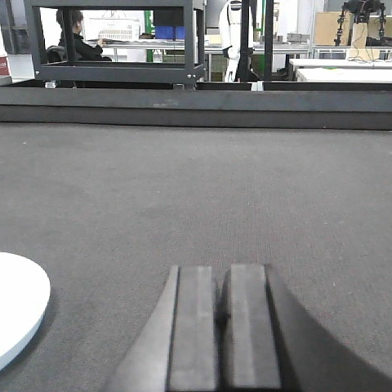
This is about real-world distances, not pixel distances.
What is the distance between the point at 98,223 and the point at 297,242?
242mm

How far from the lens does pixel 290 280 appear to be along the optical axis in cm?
38.8

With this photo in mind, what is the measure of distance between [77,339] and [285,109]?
72.4cm

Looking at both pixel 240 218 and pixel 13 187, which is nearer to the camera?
pixel 240 218

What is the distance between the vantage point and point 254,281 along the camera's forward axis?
0.340ft

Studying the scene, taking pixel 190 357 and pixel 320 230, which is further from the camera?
pixel 320 230

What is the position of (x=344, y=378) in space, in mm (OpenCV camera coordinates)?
(25, 31, 68)

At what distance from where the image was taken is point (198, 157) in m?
0.732

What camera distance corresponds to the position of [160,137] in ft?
2.763

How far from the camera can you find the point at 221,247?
45.6 centimetres

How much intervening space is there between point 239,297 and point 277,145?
28.98 inches

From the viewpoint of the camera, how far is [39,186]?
0.611m

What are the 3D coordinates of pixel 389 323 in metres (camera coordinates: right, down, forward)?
(0.157, 0.104, 0.328)

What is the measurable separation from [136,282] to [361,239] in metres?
0.256

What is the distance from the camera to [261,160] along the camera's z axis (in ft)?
2.376

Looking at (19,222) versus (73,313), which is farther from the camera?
(19,222)

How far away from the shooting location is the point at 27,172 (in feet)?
2.183
